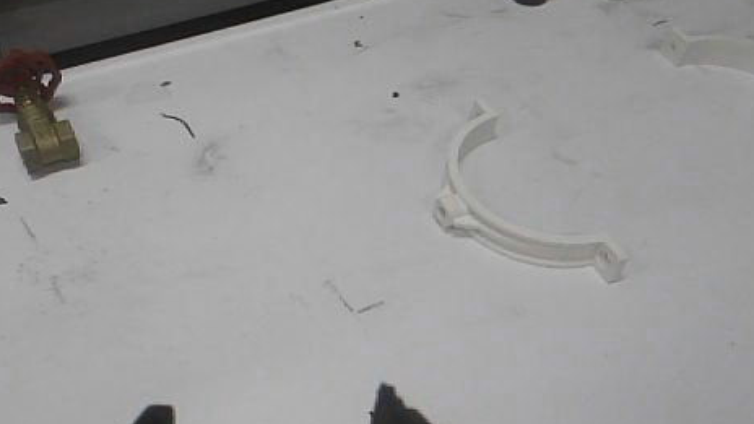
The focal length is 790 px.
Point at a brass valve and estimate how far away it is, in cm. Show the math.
Pixel: (17, 83)
Endpoints: (11, 51), (41, 167)
Size in the image = sqrt((41 - 11)**2 + (167 - 51)**2) = 120 px
Actual size ~ 7.3 cm
Depth = focal length * actual size / size in the image = 790 * 7.3 / 120 = 48.1 cm
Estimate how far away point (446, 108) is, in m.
0.55
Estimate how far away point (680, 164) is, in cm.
51.2
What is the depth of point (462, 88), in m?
0.56
